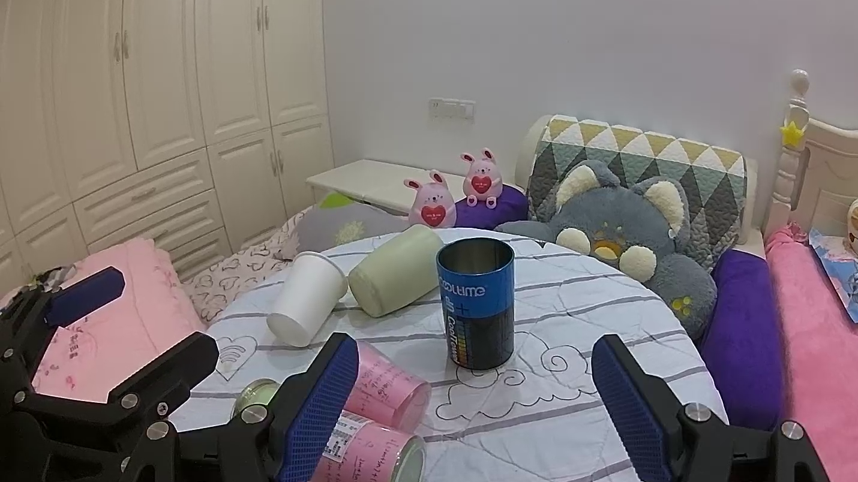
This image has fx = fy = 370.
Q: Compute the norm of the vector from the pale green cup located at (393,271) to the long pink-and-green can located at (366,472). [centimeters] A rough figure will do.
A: 24 centimeters.
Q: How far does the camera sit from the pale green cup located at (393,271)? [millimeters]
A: 391 millimeters.
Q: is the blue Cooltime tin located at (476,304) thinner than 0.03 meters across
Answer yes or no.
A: No.
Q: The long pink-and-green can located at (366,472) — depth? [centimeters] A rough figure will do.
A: 18 centimeters.
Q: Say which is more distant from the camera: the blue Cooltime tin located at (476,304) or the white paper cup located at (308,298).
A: The white paper cup.
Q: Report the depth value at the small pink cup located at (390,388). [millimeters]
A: 248 millimeters.
